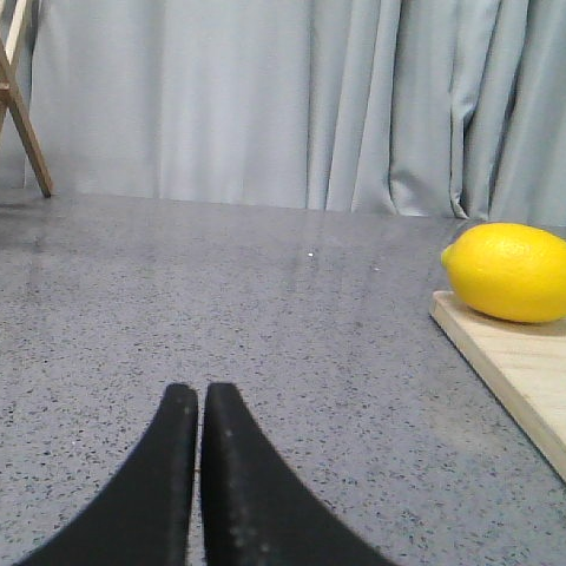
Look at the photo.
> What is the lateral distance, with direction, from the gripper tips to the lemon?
20.0 cm right
